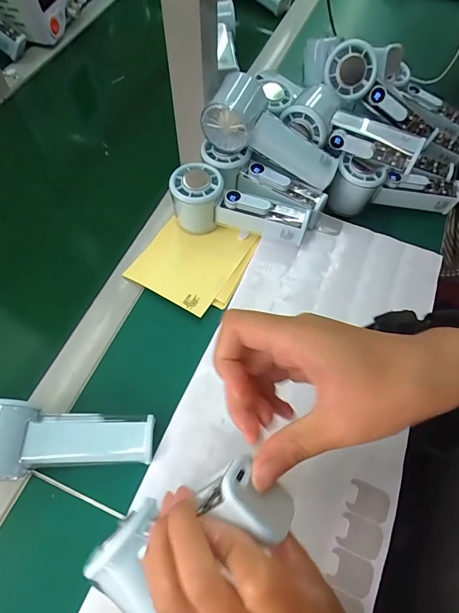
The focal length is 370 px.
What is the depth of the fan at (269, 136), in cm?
40.7
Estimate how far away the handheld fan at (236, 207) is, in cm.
41.1
